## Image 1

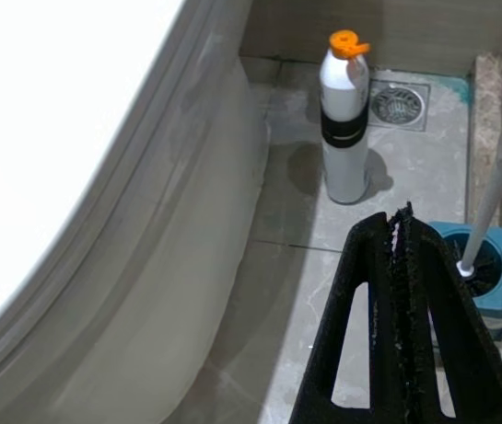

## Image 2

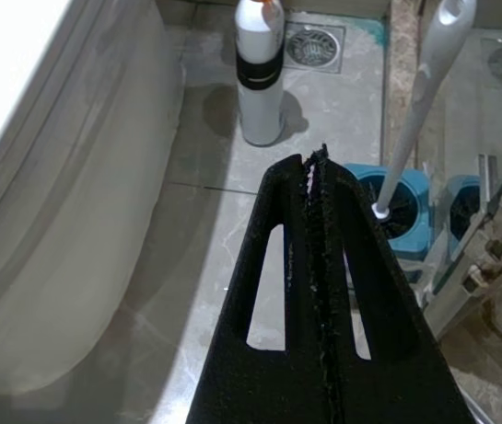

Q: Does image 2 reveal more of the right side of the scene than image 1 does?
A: yes
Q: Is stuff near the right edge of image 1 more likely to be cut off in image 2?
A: no
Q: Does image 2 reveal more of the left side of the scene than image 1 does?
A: no
